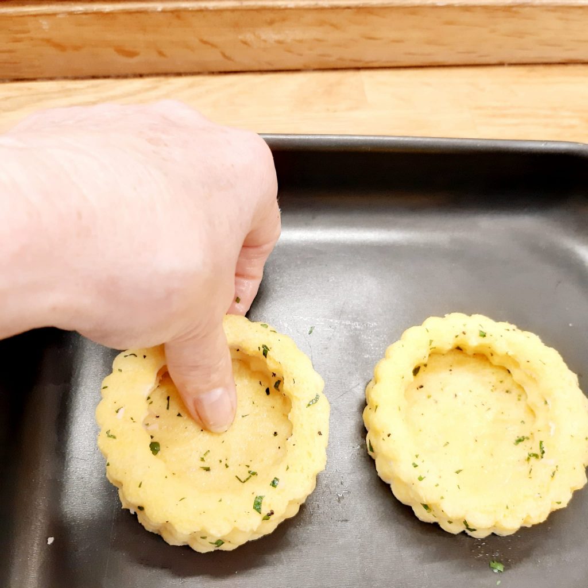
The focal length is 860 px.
[INFO] grip width for the yellow dough at (207, 462): 0.080 m
[INFO] the yellow dough at (207, 462) observed depth: 0.299 m
